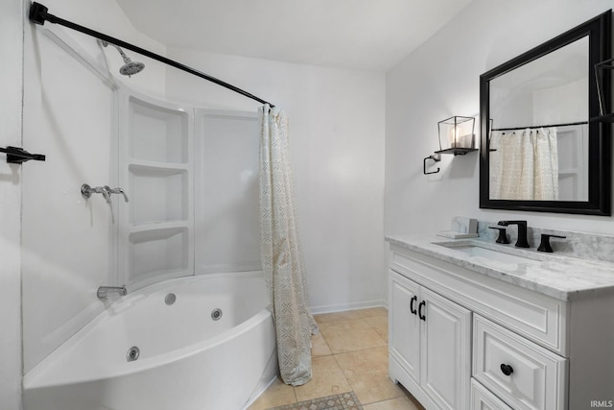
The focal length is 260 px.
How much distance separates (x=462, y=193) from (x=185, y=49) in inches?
100

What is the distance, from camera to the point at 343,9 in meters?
1.80

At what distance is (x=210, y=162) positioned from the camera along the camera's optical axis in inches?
91.6

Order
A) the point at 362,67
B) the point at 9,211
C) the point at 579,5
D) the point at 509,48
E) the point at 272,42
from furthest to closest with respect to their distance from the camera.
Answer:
the point at 362,67 → the point at 272,42 → the point at 509,48 → the point at 579,5 → the point at 9,211

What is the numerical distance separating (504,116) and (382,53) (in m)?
1.30

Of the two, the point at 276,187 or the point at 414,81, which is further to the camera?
the point at 414,81

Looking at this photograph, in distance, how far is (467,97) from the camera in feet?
5.73

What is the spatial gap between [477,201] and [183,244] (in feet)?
7.44

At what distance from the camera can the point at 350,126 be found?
2.66 m

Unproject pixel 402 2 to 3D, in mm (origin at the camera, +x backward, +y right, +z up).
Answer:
(-1729, 630, 1337)

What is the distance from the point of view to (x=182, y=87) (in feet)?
7.58

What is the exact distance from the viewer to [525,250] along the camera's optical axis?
1.28 meters

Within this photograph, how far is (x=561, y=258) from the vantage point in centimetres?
112

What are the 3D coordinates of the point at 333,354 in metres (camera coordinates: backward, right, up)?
(-1.95, 0.20, -1.11)

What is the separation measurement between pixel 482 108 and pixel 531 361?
1.38m

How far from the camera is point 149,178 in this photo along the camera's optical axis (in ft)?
6.92

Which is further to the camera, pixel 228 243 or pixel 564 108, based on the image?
pixel 228 243

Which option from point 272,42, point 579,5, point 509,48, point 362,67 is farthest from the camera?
point 362,67

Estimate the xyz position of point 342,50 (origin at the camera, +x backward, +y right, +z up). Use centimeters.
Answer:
(-230, 31, 136)

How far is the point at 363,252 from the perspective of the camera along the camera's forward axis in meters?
2.73

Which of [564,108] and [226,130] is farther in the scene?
[226,130]

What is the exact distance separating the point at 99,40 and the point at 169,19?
59 cm

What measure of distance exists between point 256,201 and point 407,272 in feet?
4.84
